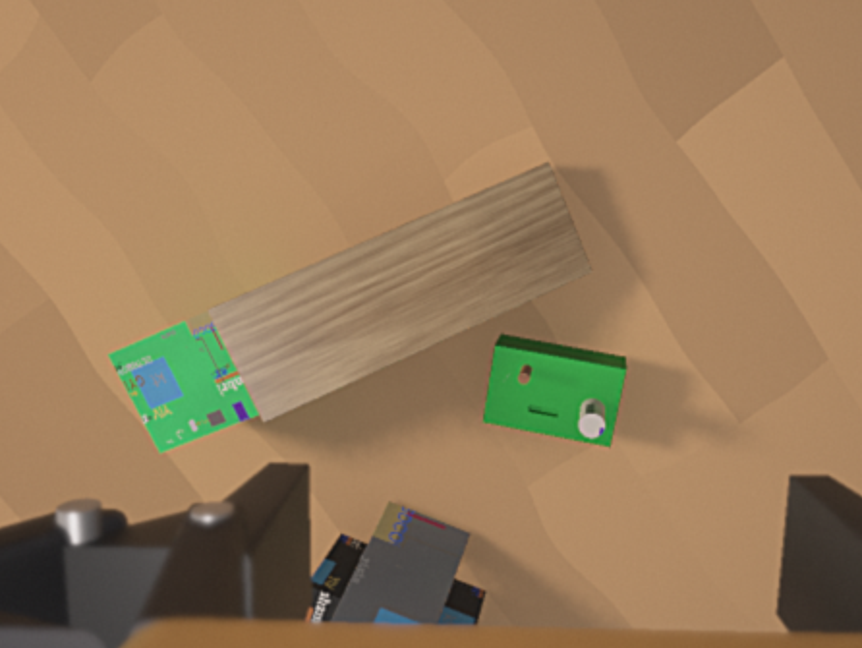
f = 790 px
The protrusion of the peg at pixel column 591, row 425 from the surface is 2 centimeters.
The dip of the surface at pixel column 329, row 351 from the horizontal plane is 22 deg.
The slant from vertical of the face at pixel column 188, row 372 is 90 deg.
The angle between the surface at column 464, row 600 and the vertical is 0 deg.
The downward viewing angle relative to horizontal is 72 deg.
